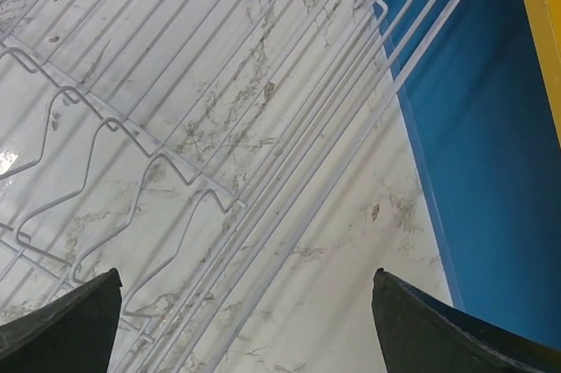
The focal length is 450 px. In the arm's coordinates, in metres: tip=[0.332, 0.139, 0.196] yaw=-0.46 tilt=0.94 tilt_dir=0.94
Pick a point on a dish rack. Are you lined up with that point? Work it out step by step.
Dish rack: at (133, 109)
Going straight down, the gripper lands at: (188, 265)
Offset right in the image ≈ -0.039 m
Offset up in the image ≈ 0.111 m
Image right, in the arm's axes = (cos(yaw), sin(yaw)) = (cos(-0.46), sin(-0.46)) = (0.896, -0.444)
Image up, in the arm's axes = (-sin(yaw), cos(yaw)) = (0.444, 0.896)
Move = offset right × image right + offset up × image up = -0.039 × (0.896, -0.444) + 0.111 × (0.444, 0.896) = (0.014, 0.117) m
Target = tip + move = (0.332, 0.139) + (0.014, 0.117) = (0.346, 0.256) m
Distance to move = √(0.014² + 0.117²) = 0.118 m
Lined up (within 0.02 m)? 0.118 ≥ 0.02, so no
